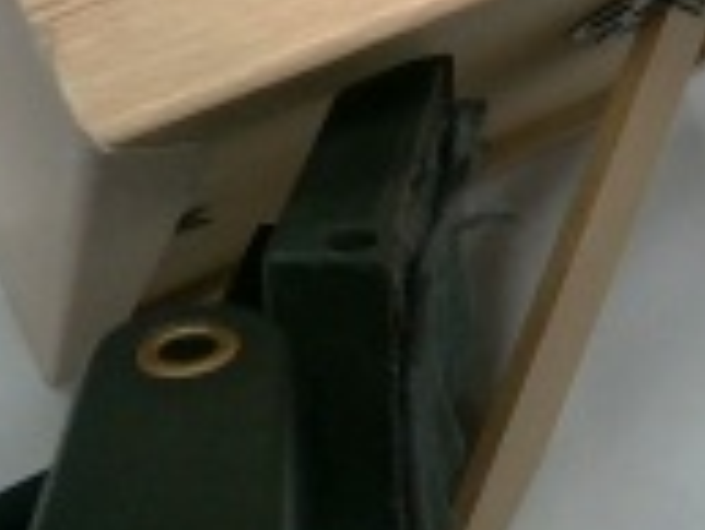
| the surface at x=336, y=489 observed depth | 7.5 centimeters |
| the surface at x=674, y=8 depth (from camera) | 11.1 centimeters |
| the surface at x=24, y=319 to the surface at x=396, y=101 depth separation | 9.5 centimeters |
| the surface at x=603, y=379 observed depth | 18.3 centimeters |
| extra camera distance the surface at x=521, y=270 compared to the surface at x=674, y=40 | 7.9 centimeters |
